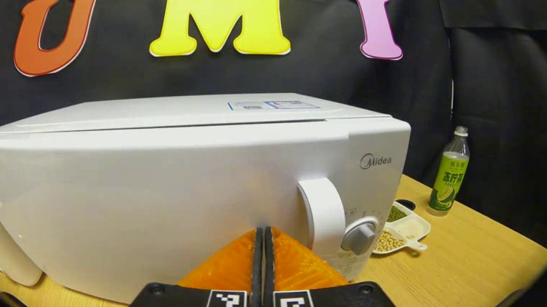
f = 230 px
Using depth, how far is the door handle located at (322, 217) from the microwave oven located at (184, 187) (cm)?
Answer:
Approximately 8.1 centimeters.
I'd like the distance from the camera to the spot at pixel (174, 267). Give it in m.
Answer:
Approximately 0.142 meters.
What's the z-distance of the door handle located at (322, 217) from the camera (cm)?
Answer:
Approximately 12.7 centimeters.
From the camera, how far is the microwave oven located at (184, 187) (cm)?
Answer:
Approximately 12.1 centimeters.
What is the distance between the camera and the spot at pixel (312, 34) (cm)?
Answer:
Approximately 50.3 centimeters.
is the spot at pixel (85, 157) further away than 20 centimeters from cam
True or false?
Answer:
False.
